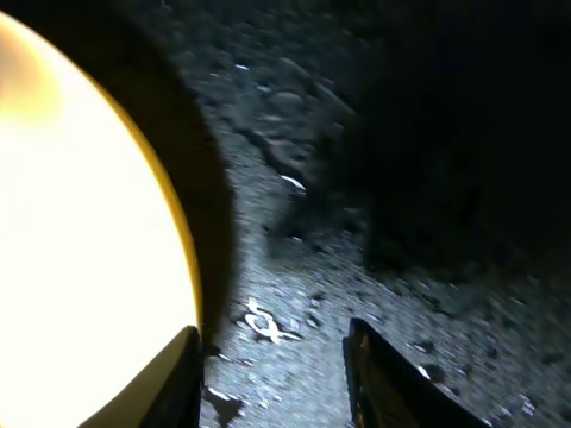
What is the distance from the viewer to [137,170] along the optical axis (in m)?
0.114

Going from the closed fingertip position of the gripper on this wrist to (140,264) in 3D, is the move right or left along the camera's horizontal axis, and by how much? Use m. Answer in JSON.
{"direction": "left", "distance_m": 0.041}

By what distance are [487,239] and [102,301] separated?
0.121m

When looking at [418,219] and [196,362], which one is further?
[418,219]

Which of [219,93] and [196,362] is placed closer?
[196,362]

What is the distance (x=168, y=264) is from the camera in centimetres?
11.9

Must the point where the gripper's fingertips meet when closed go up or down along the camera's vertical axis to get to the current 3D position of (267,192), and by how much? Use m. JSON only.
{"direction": "up", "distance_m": 0.041}

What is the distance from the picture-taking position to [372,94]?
0.103 meters

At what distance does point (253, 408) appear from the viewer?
134 mm

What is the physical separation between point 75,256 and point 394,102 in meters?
0.113

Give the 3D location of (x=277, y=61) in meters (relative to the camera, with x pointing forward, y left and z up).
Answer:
(0.106, 0.002, 0.042)

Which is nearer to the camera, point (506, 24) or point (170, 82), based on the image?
point (506, 24)

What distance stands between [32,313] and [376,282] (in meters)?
0.124

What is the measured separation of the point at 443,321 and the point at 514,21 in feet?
0.259

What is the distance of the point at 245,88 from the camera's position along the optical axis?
0.362 feet

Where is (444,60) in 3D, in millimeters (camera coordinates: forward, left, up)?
(98, -40, 38)

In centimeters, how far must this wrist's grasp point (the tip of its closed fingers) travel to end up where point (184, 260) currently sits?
3.9

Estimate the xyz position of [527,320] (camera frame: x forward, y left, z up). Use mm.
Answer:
(108, -66, -29)

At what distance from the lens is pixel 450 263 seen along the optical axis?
0.358ft

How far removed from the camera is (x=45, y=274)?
0.133 metres

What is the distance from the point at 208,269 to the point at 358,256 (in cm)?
4.8

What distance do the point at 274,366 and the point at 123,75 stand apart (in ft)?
0.347

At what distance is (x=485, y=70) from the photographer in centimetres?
9.7

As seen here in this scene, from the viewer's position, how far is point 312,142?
110 millimetres

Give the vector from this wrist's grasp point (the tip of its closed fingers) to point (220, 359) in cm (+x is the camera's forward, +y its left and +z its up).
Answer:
(3.8, 1.7, -1.6)
